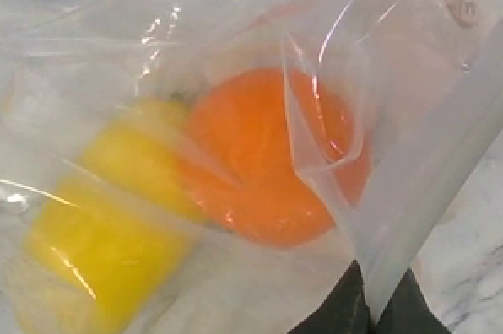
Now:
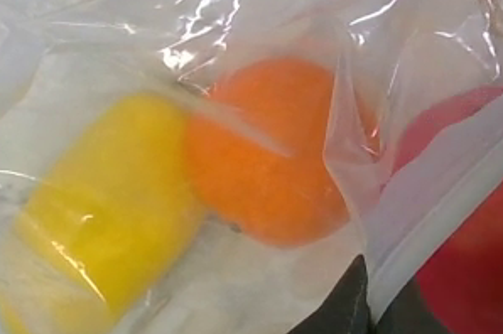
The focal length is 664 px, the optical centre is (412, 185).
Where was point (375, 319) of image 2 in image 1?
on the gripper
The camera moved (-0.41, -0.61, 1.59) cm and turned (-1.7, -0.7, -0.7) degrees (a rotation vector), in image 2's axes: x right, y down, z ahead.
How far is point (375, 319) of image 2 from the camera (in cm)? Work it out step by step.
Match in image 1: it moves with the camera, so can't triangulate
Depth ≈ 10.4 cm
